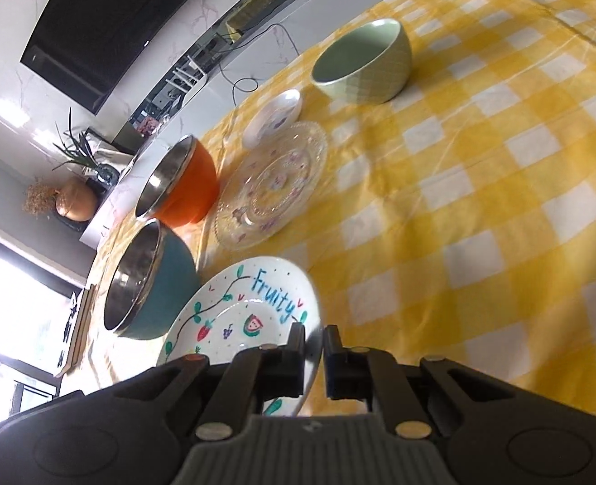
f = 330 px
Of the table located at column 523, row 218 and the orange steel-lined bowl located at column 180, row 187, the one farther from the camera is the orange steel-lined bowl.
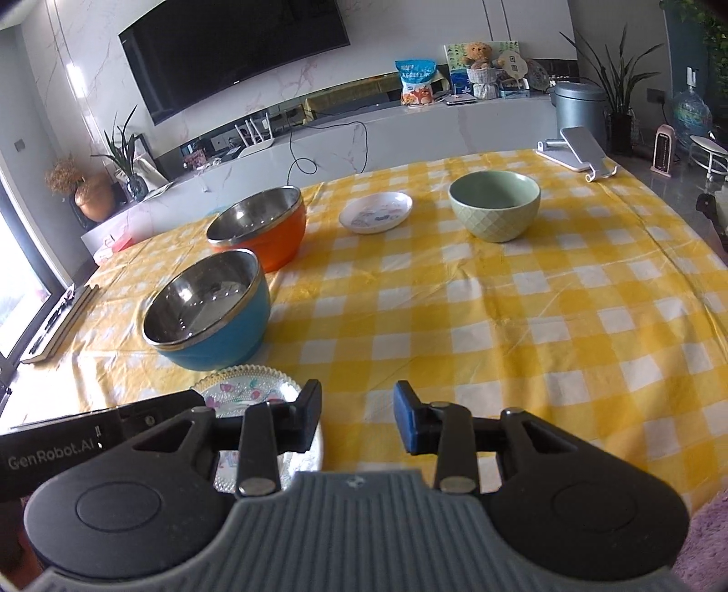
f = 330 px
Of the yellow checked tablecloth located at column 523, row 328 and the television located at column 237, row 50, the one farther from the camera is the television.
